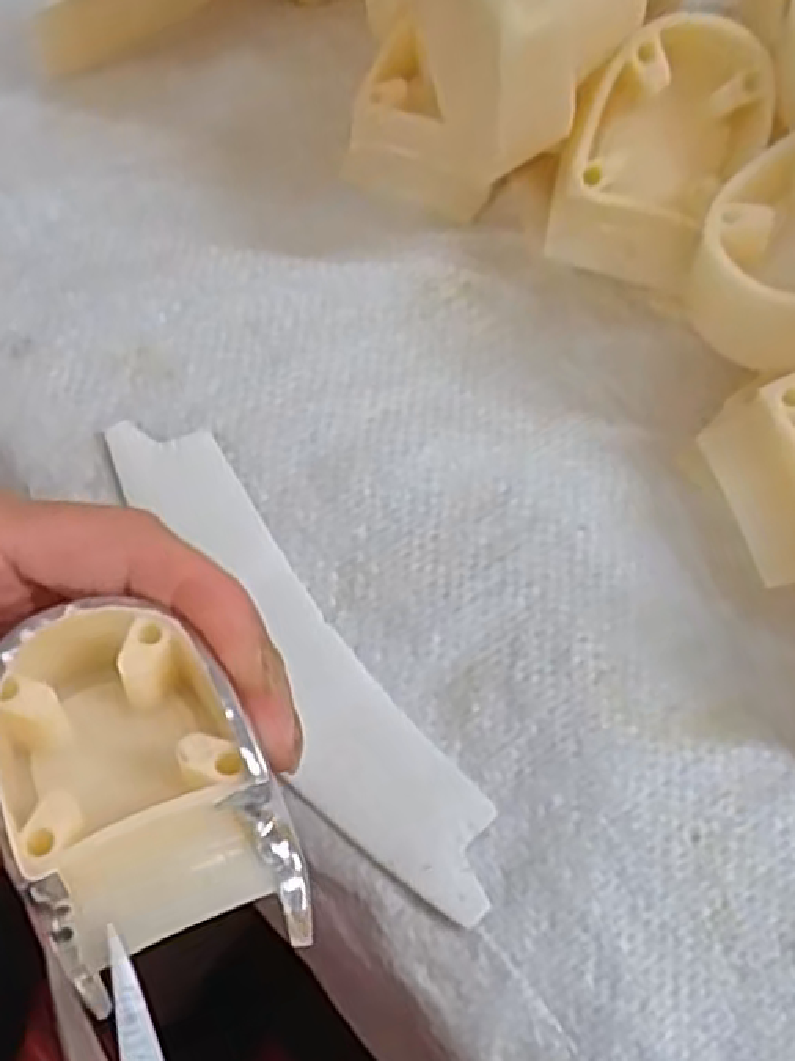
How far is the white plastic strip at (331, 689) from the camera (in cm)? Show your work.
Edges: (111, 425), (484, 916)
Real size: about 15.7 cm
Apparent size = sqrt((484 - 111)^2 + (916 - 425)^2) = 617 px
Focal length: about 1020 px
Distance = focal length * real size / apparent size = 1020 * 15.7 / 617 = 26.0 cm
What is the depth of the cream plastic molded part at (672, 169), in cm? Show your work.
Edges: (735, 21), (587, 270)
Real size: about 7.9 cm
Apparent size = sqrt((735 - 587)^2 + (270 - 21)^2) = 290 px
Distance = focal length * real size / apparent size = 1020 * 7.9 / 290 = 27.8 cm
